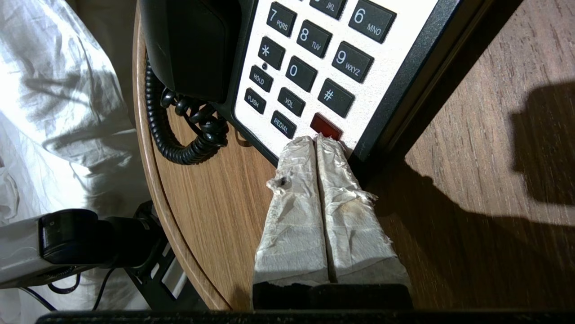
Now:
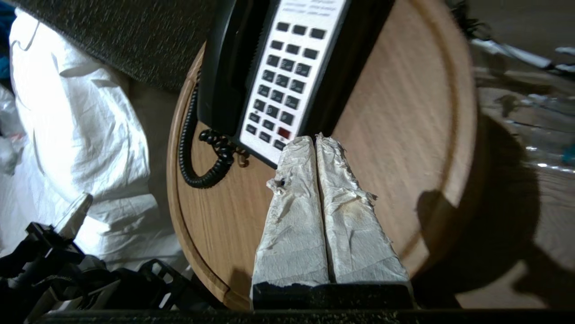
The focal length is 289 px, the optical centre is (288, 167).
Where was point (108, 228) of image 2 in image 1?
[89, 171]
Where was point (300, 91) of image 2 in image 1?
[379, 34]
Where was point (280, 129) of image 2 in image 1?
[318, 119]
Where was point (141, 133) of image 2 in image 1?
[102, 53]
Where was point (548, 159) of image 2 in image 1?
out of view
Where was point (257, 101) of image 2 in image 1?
[265, 40]
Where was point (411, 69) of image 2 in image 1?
out of view
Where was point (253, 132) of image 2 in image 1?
[258, 107]
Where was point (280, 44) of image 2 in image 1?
out of view
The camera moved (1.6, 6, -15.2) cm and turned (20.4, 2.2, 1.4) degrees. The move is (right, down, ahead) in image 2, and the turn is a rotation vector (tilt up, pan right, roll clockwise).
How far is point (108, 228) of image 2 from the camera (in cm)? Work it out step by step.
Match in image 1: (89, 171)
Lens distortion: small
Without the rotation = (89, 171) rotated by (-20.4, -2.2, -1.4) degrees = (57, 287)
Shift in y = 287 − 228 = 59 px
Pixels from centre = 287 − 167 = 120 px
Depth = (focal length × move down − pixels from centre × move ahead) / shift = (289 × 6 − 120 × (-15.2)) / 59 = (1734 − (-1824)) / 59 = 3558 / 59 = 60.3 cm
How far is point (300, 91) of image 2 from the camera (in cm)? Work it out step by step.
Match in image 1: (379, 34)
Lens distortion: small
Without the rotation = (379, 34) rotated by (-20.4, -2.2, -1.4) degrees = (358, 144)
Shift in x = 358 − 300 = 58 px
Pixels from centre = 358 − 288 = 70 px
Depth = (focal length × move right − pixels from centre × move ahead) / shift = (289 × 1.6 − 70 × (-15.2)) / 58 = (462.4 − (-1064)) / 58 = 1526.4 / 58 = 26.3 cm
